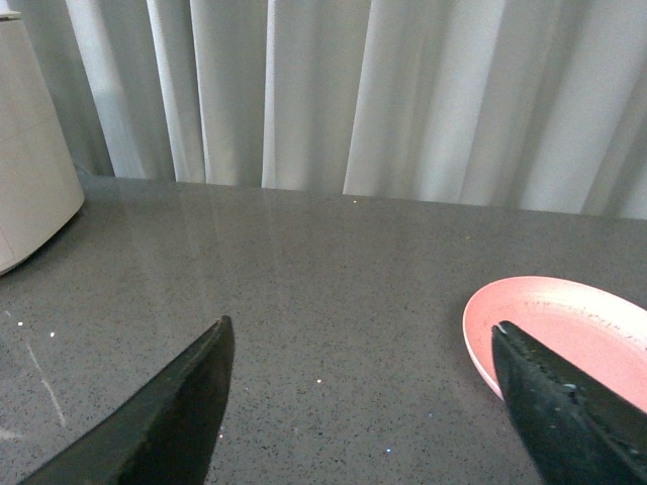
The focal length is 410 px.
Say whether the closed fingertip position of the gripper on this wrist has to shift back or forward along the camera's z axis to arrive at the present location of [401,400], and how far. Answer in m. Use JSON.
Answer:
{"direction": "forward", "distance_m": 0.262}

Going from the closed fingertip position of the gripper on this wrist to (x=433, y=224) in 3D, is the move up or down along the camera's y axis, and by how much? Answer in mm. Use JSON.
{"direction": "up", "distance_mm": 60}

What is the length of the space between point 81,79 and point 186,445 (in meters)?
0.841

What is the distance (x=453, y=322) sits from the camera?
451 millimetres

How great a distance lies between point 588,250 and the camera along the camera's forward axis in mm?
585

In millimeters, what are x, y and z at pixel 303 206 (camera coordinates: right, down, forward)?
(-34, -74, 711)

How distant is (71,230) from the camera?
2.071 feet

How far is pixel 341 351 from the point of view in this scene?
1.361ft

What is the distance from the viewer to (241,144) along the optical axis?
0.736 m

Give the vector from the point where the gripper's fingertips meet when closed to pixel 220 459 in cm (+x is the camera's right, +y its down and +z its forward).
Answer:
(-8.9, 14.4, 21.2)

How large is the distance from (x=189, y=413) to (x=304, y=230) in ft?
1.848

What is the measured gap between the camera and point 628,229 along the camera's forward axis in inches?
25.41

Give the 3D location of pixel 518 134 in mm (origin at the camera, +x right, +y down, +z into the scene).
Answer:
(315, -184, 647)

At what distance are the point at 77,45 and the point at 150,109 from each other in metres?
0.151

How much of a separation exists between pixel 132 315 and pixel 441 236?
0.439 metres

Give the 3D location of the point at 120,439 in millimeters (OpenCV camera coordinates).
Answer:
(-31, 30, 62)

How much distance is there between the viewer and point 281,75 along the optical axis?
0.623m

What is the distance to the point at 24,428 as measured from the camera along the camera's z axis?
0.336 metres

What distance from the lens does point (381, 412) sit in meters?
0.352

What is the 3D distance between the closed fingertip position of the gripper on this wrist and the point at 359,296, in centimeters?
39.3

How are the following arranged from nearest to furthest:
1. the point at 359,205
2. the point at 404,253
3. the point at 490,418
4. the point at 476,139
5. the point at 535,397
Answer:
the point at 535,397 < the point at 490,418 < the point at 404,253 < the point at 476,139 < the point at 359,205

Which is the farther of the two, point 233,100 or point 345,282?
point 233,100

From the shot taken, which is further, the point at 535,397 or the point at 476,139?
the point at 476,139

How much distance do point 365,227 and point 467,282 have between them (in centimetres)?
19.0

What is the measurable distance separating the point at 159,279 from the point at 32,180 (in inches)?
8.56

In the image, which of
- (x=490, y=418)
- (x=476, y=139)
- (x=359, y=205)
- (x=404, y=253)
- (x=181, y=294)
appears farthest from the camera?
(x=359, y=205)

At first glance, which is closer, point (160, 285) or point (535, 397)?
point (535, 397)
